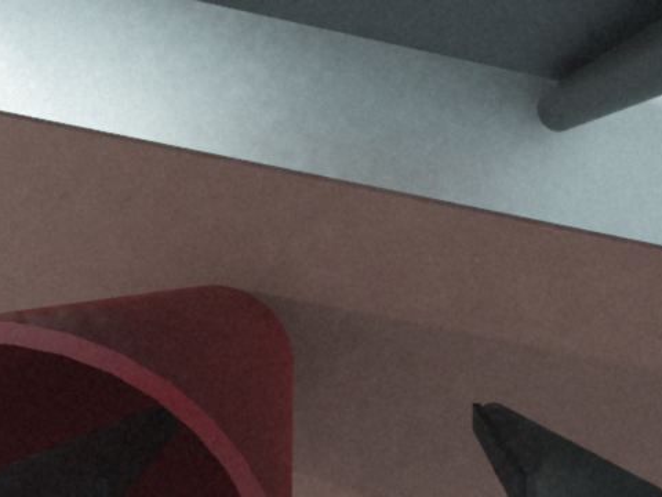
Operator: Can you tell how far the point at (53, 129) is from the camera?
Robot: ~5.9 inches.
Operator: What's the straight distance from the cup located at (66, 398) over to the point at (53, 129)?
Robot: ~3.5 inches.
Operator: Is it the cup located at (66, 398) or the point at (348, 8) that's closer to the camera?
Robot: The cup located at (66, 398).
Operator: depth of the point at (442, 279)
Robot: ~5.8 inches.
